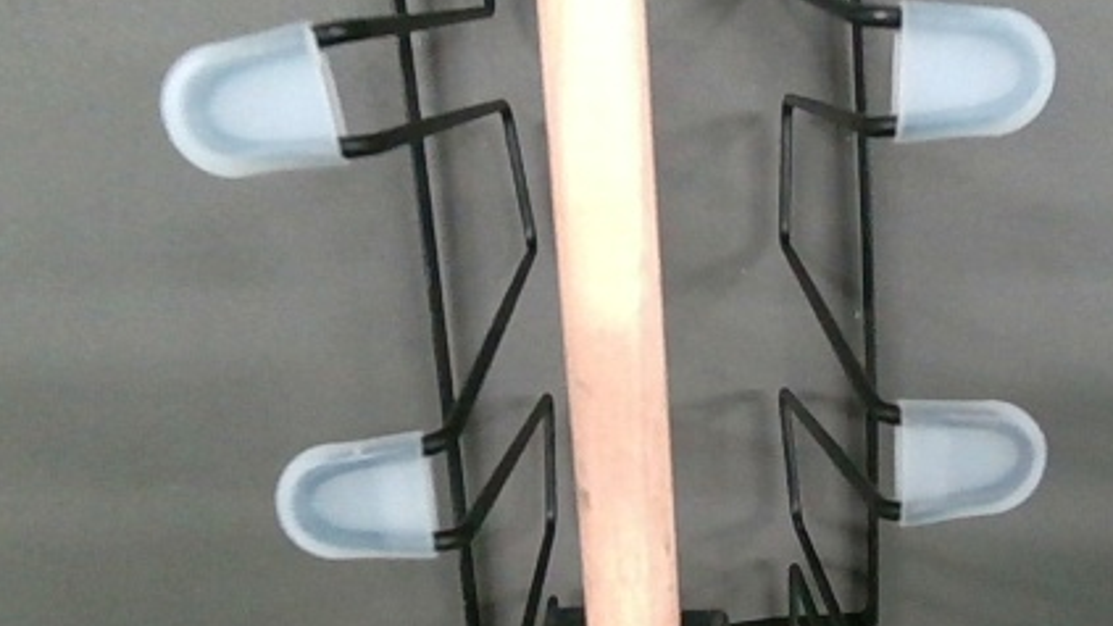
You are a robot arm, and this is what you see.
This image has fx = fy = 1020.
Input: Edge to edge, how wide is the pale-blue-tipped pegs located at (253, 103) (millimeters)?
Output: The breadth of the pale-blue-tipped pegs located at (253, 103) is about 25 mm.
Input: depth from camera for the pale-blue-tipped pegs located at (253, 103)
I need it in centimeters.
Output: The distance between the lens and the pale-blue-tipped pegs located at (253, 103) is 15.0 cm.
